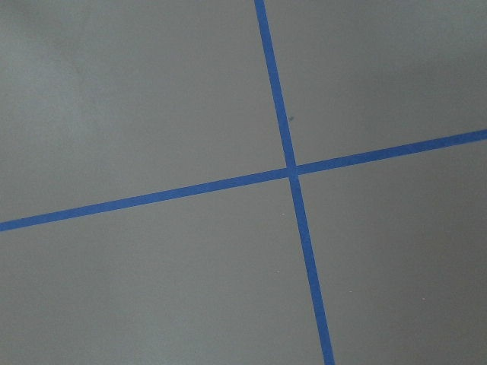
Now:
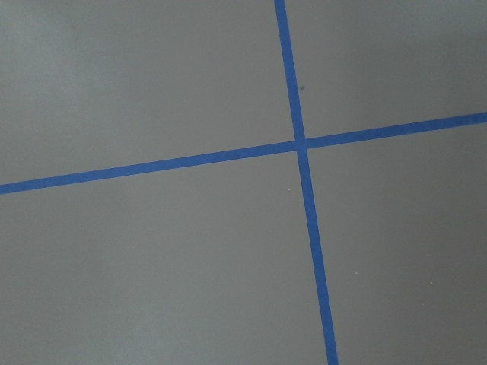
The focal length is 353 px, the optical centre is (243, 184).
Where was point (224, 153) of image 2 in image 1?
[220, 182]
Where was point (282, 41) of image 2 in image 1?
[270, 76]
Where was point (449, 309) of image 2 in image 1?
[442, 324]
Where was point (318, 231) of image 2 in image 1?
[312, 253]
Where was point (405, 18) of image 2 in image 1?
[385, 49]
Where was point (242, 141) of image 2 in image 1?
[237, 170]
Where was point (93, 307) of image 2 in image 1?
[103, 333]
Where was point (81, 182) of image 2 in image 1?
[88, 214]
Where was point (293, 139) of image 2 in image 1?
[284, 166]
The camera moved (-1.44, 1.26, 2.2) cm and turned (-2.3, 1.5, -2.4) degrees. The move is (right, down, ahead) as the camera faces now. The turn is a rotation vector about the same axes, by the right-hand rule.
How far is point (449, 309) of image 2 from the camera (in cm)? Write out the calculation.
Same point in image 1: (442, 324)
Lens distortion: small
Corrected for the turn = (442, 324) rotated by (2.3, -1.5, 2.4) degrees = (422, 314)
Shift in x = 422 - 449 = -27 px
Pixels from centre = 422 - 243 = 179 px
Depth = (focal length * move right - pixels from centre * move ahead) / shift = (353 * (-1.44) - 179 * 2.2) / (-27) = (-508.32 - 393.8) / (-27) = -902.12 / (-27) = 33.4 cm
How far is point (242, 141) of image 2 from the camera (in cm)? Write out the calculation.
Same point in image 1: (237, 170)
Lens distortion: small
Corrected for the turn = (237, 170) rotated by (2.3, -1.5, 2.4) degrees = (229, 155)
Shift in y = 155 - 141 = 14 px
Pixels from centre = 155 - 184 = -29 px
Depth = (focal length * move down - pixels from centre * move ahead) / shift = (353 * 1.26 - (-29) * 2.2) / 14 = (444.78 - (-63.8)) / 14 = 508.58 / 14 = 36.3 cm
